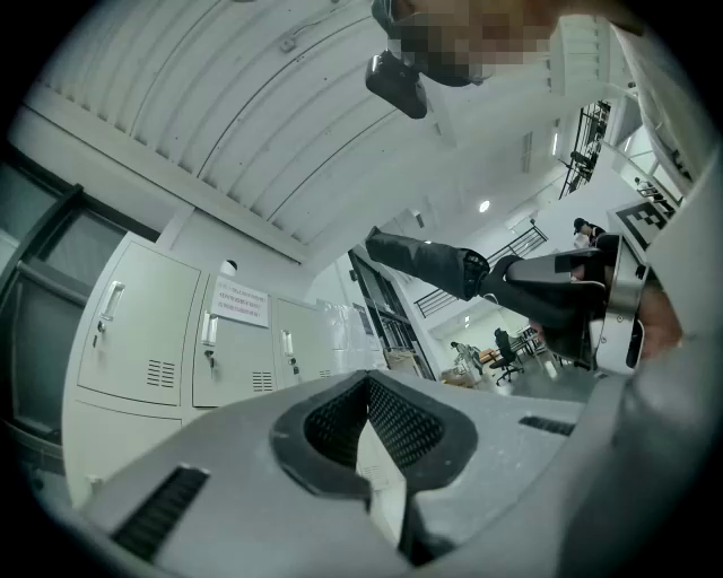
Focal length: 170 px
how far pixel [343, 174] from the paper notice @ [241, 303]
Write absent for anything that's not in the picture.

1296 millimeters.

Which is farther out, pixel [208, 224] or pixel [362, 426]?

Pixel [208, 224].

